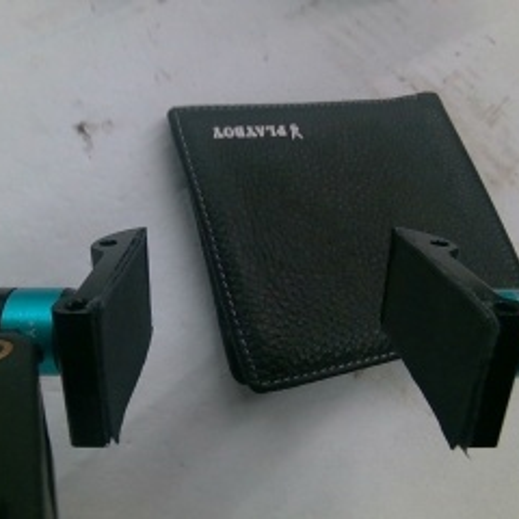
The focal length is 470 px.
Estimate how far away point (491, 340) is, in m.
0.072
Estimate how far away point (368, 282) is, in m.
0.150
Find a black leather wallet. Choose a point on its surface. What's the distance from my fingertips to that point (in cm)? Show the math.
Where the fingertips would meet: at (267, 290), depth ≈ 11.4 cm
Black leather wallet: at (316, 174), depth ≈ 15.9 cm
Forward = object depth − fingertip depth = 15.9 − 11.4 = 4.5 cm
Right of the fingertips ≈ 2.1 cm
Down from the fingertips ≈ -3.6 cm
Straight-line distance = √(forward² + right² + down²) = √(4.5² + 2.1² + (-3.6)²) = 6.1 cm
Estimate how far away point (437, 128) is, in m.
0.183
